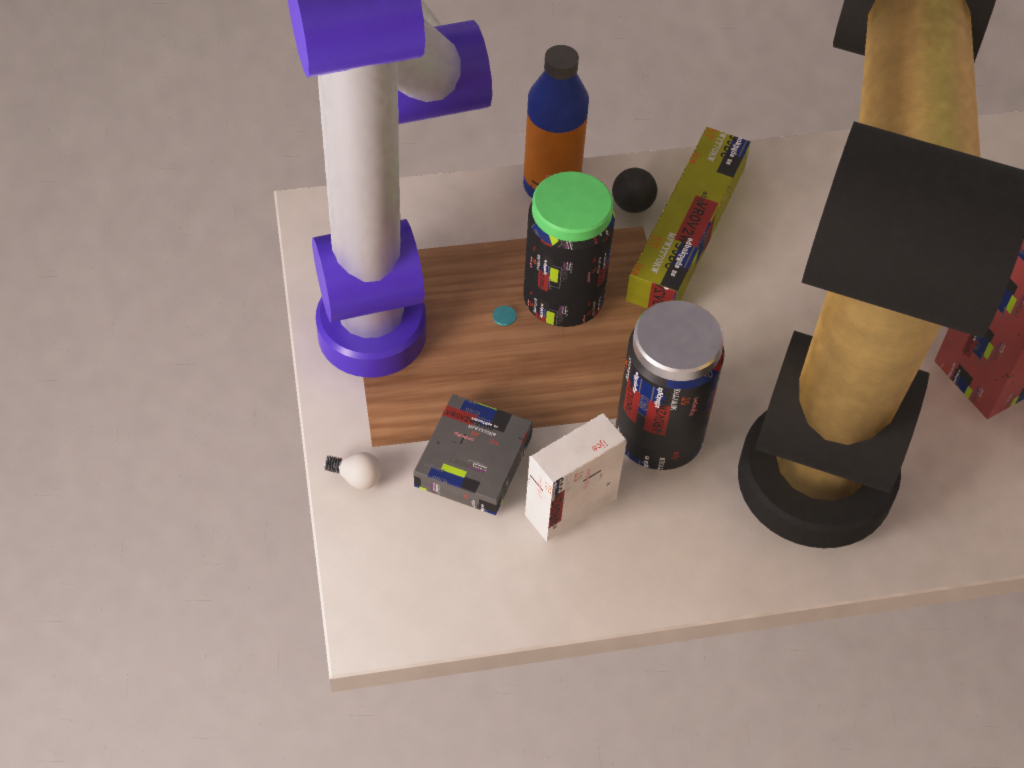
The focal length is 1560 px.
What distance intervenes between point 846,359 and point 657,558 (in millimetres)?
304

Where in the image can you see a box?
[574,476]

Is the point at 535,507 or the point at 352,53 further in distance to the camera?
the point at 535,507

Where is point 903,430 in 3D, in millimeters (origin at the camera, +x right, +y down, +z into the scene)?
(295, 35, 1180)

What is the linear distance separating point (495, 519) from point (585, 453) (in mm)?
117

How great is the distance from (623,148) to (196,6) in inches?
29.72

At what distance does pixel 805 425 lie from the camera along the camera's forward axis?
1.198 m

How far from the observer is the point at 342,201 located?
1202mm

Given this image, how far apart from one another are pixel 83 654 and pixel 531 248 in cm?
91.6

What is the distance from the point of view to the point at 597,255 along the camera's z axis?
1.333m

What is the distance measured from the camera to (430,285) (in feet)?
4.702

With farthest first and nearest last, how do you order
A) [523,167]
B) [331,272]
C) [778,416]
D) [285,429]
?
[285,429] > [523,167] > [331,272] > [778,416]

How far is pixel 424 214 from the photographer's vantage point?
4.860ft

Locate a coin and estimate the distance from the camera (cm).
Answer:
(504, 315), 141.4 cm

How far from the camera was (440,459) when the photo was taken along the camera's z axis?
1299mm

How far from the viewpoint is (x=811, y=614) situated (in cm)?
127.1

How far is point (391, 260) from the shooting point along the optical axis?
127.8 centimetres

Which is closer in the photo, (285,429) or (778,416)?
(778,416)

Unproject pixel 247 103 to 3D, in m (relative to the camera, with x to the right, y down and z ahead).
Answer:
(-0.416, -0.441, 2.462)
